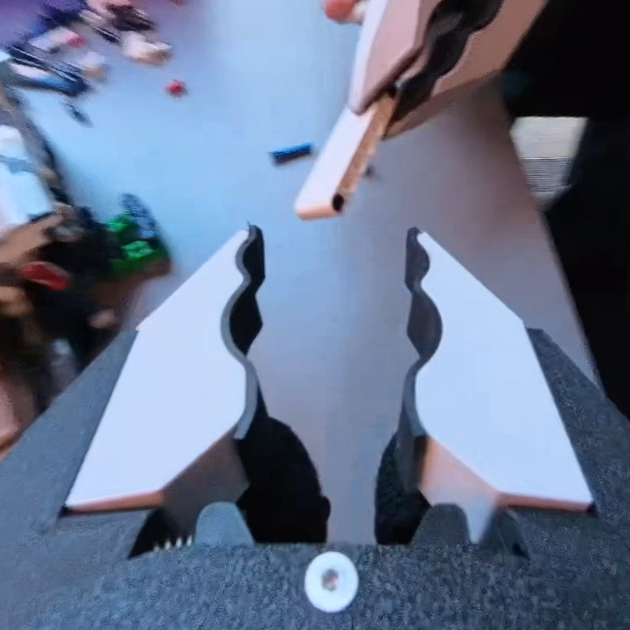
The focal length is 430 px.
the surface at (384, 413) camera distance:
18 centimetres.
the surface at (358, 243) depth (from camera):
22 centimetres.
the surface at (327, 50) depth:
28 centimetres.
est. distance the surface at (327, 50) to the surface at (15, 8):
22 centimetres.
the surface at (429, 5) distance from lens:
13 centimetres.
estimated 3D distance, the surface at (267, 565) to the surface at (384, 413):
13 centimetres.
the surface at (267, 565) distance to camera:
5 centimetres.
